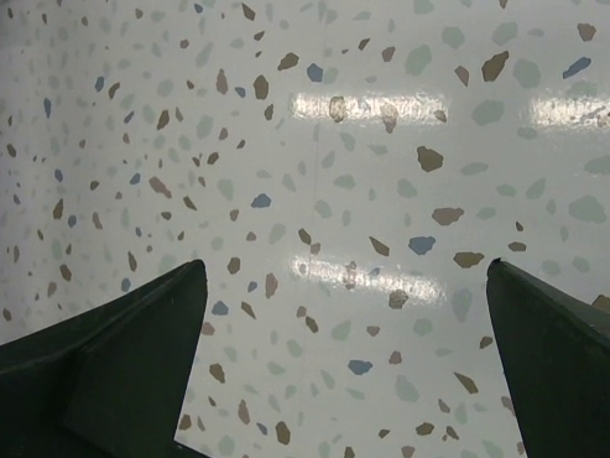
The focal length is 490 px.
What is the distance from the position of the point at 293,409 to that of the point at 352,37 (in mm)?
284

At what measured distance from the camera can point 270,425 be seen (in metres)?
0.40

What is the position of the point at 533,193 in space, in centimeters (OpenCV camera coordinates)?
(13.6, -2.1, 27.7)

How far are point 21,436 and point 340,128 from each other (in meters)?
0.30

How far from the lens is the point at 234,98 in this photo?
394mm

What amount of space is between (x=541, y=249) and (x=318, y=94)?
0.610ft

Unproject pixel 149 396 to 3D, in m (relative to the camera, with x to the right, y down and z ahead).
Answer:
(-0.034, 0.037, 0.111)

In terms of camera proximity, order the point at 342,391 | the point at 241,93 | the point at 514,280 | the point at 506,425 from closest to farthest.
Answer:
the point at 514,280 < the point at 506,425 < the point at 342,391 < the point at 241,93

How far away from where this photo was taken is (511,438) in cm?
29.8

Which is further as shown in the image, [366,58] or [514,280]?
[366,58]

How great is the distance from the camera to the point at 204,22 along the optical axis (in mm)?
405

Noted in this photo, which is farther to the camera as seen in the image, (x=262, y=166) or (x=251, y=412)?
(x=251, y=412)

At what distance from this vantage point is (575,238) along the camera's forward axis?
0.876ft

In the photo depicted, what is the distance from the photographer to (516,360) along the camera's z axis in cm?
11.9

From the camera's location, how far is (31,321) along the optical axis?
0.58m

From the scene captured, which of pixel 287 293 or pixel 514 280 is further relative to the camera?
pixel 287 293

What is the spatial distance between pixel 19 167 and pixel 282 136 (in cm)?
36.5

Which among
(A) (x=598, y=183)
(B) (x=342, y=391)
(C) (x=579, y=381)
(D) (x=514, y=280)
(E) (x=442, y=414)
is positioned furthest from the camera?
(B) (x=342, y=391)

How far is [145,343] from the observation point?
10.9 cm

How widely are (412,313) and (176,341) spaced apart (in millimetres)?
229

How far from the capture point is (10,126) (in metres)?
0.58

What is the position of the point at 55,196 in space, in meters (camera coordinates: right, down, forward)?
(-0.265, -0.035, 0.540)

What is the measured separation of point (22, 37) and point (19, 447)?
0.60 metres
